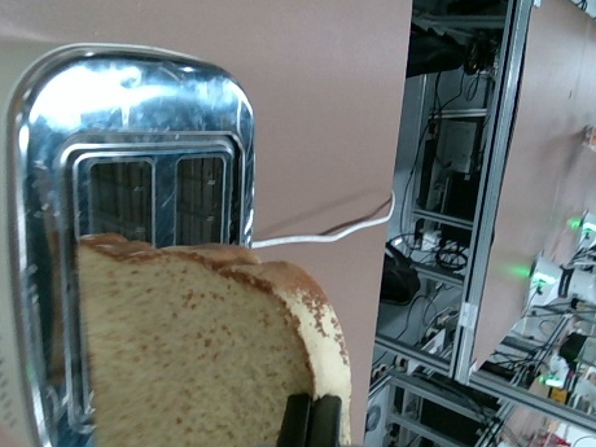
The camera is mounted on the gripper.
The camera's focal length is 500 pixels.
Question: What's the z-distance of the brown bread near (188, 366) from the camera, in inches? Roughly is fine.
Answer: 7

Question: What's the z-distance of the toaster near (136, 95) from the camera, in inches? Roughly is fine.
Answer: 10

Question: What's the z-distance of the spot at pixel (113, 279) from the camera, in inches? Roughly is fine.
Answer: 8

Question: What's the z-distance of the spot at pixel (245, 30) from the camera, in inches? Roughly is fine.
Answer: 21

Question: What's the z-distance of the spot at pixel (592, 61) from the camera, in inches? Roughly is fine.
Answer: 72

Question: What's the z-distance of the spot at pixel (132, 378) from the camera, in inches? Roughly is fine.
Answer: 8

